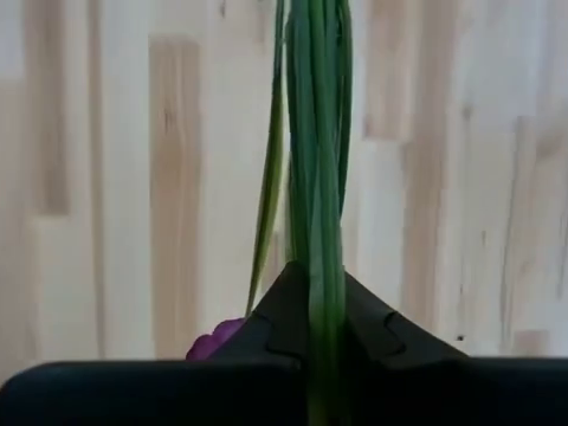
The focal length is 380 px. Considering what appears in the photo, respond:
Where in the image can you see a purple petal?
(214, 344)

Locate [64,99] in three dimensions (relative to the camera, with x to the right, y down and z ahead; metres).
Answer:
(-0.162, -0.083, 0.276)

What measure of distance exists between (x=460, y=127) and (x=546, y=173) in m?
0.110

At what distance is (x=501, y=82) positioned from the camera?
0.352 metres

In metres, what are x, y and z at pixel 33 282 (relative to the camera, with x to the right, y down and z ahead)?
(-0.197, 0.054, 0.293)

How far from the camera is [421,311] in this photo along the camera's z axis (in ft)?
1.228

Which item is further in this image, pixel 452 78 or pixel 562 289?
pixel 562 289

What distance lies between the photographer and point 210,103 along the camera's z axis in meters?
0.299

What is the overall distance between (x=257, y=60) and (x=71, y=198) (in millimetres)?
179

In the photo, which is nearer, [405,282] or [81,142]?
[81,142]

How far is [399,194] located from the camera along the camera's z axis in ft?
1.142

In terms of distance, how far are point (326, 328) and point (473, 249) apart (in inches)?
13.66

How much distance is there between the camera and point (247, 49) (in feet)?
0.977

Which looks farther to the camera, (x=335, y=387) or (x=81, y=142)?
(x=81, y=142)

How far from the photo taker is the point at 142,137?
0.292m

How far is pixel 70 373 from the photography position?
0.111 feet

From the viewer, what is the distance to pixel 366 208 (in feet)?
1.127
